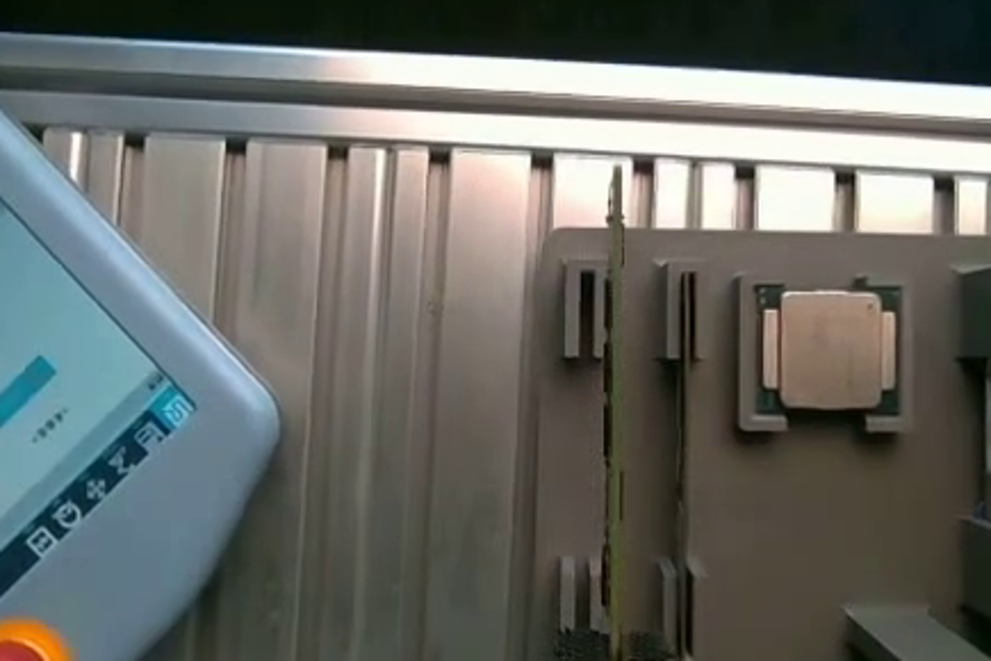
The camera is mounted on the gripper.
### Depth estimate for the square silver processor located at (837, 358), please. Give it in cm. Leave out the unit.
33

### Do you know how wide the square silver processor located at (837, 358) is in cm? Leave out the unit.
4

